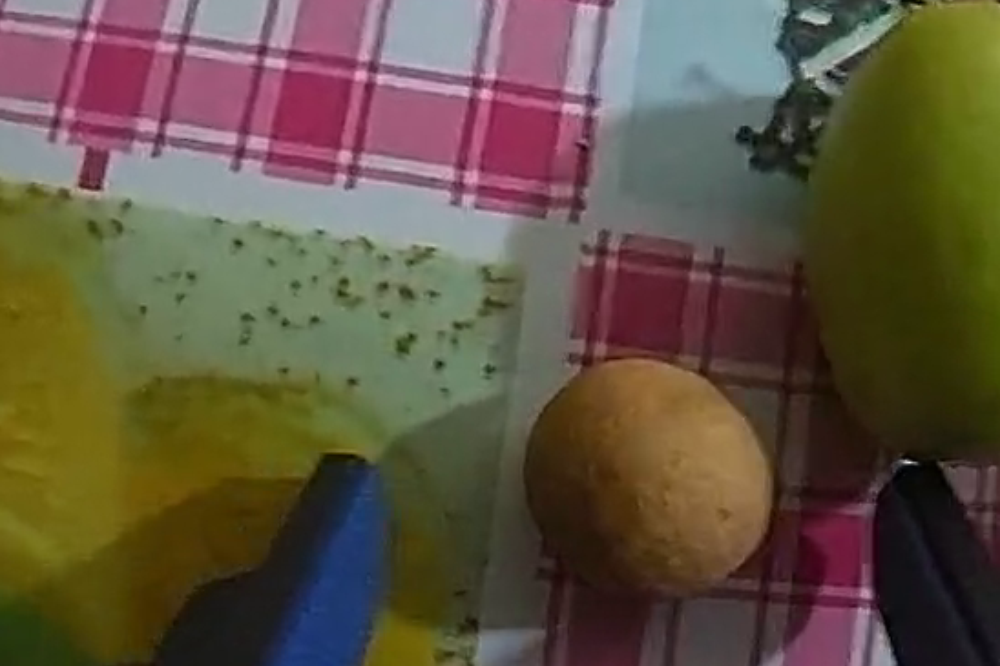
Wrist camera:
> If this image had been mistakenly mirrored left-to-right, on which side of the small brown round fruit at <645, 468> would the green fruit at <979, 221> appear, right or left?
Left.
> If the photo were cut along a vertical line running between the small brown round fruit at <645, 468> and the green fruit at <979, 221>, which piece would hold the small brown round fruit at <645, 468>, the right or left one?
Left.
